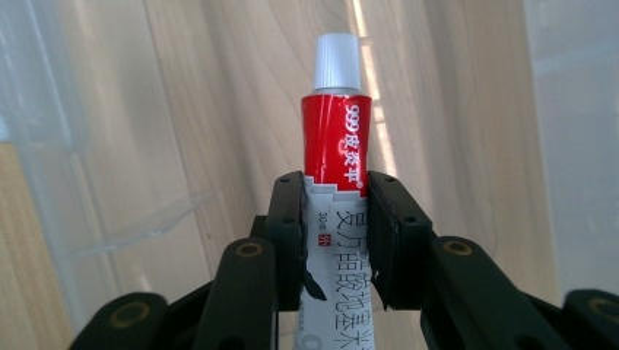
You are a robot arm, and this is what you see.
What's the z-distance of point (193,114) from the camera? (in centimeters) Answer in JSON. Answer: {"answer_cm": 17.0}
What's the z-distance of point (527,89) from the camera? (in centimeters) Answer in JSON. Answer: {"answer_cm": 19.3}
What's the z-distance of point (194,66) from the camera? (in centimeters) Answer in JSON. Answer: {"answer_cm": 16.8}
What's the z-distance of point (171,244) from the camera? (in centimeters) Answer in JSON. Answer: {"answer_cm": 17.5}
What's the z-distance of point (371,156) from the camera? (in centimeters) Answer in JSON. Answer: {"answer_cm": 18.5}
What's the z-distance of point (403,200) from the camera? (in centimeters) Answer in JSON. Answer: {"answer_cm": 8.3}
